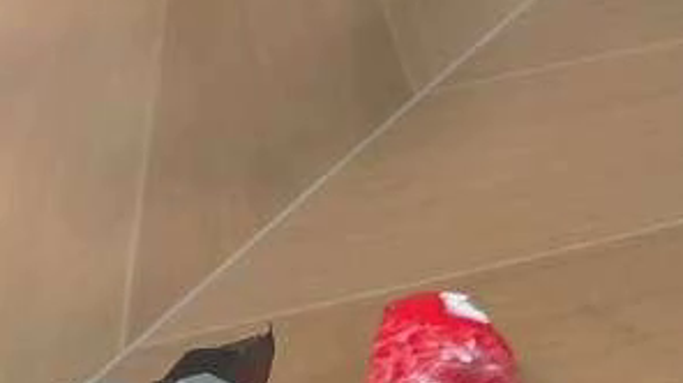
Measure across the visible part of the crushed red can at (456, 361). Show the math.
Real size ≈ 4.3 cm
Endpoints: (370, 361), (515, 361)
Size in the image = 515 - 370 = 145 px
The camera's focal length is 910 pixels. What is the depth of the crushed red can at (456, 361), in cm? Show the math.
Distance = focal length · real size / size in the image = 910 · 4.3 / 145 = 27.0 cm
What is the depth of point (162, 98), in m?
0.495
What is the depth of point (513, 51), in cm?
49.3
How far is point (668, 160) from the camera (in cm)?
39.8
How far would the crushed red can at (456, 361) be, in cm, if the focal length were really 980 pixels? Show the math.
Distance = focal length · real size / size in the image = 980 · 4.3 / 145 = 29.1 cm
